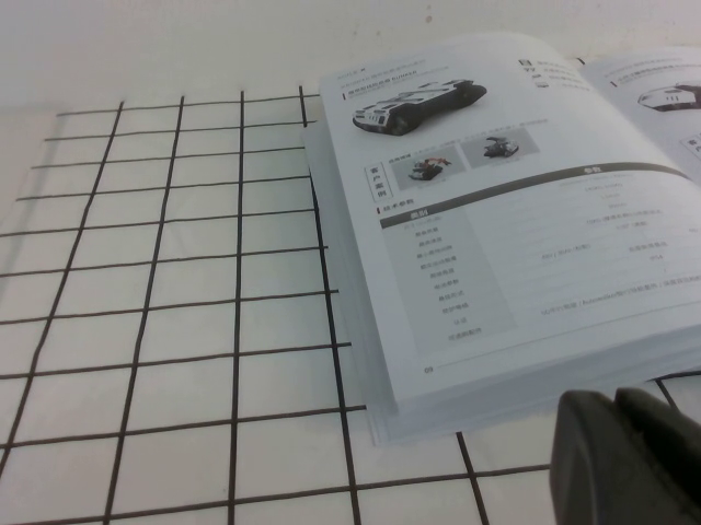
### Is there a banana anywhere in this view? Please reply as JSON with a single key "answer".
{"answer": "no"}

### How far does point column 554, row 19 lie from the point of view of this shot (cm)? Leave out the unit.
57.1

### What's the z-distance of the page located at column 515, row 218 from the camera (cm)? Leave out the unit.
33.8

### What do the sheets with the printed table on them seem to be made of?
They seem to be made of paper.

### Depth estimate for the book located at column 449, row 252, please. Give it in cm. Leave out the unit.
33.4

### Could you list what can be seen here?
There is a thick open book with printed pictures and a table, a white surface with a black grid, and a dark gripper part at the lower right corner.

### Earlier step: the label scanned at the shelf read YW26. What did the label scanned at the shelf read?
It read YW26.

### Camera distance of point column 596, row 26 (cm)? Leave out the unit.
58.0

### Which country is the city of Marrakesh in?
Marrakesh is in Morocco.

